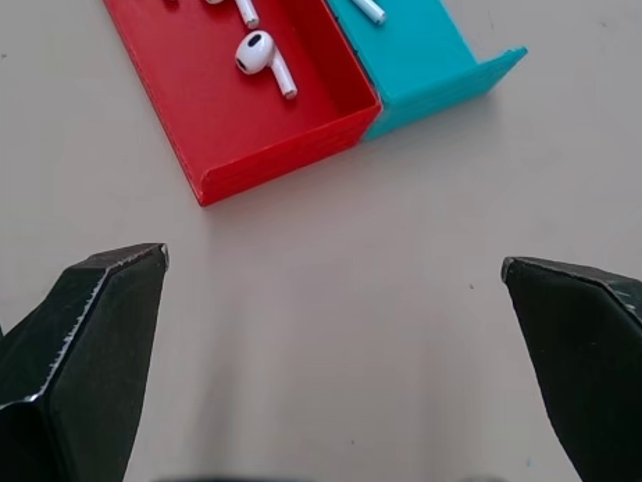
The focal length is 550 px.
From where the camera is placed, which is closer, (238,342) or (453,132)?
(238,342)

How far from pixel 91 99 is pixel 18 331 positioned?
17.6 cm

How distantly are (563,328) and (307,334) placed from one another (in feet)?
0.44

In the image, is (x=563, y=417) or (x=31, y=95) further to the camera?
(x=31, y=95)

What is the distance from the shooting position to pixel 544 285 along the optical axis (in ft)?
0.30

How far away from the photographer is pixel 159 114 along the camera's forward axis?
0.22 m

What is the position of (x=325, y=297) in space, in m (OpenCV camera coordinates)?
(0.002, 0.022, 0.215)

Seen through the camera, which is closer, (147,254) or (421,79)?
(147,254)

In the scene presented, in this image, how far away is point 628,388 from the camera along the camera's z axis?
0.07 m

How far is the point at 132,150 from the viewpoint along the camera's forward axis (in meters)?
0.21

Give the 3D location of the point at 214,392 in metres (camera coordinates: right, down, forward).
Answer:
(-0.038, 0.054, 0.197)

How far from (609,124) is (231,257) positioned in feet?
0.64

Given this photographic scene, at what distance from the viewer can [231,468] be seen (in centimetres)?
19.2

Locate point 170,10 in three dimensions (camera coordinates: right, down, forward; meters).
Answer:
(-0.065, -0.099, 0.231)

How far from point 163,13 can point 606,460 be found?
0.23 m

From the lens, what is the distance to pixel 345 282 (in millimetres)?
219

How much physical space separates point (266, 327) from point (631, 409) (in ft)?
0.49

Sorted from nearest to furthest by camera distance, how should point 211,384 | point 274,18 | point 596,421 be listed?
point 596,421 < point 211,384 < point 274,18

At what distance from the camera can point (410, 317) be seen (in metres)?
0.22

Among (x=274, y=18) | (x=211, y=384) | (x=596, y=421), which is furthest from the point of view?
(x=274, y=18)

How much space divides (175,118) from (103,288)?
16.1 centimetres

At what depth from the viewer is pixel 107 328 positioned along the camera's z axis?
71 mm

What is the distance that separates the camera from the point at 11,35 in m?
0.21
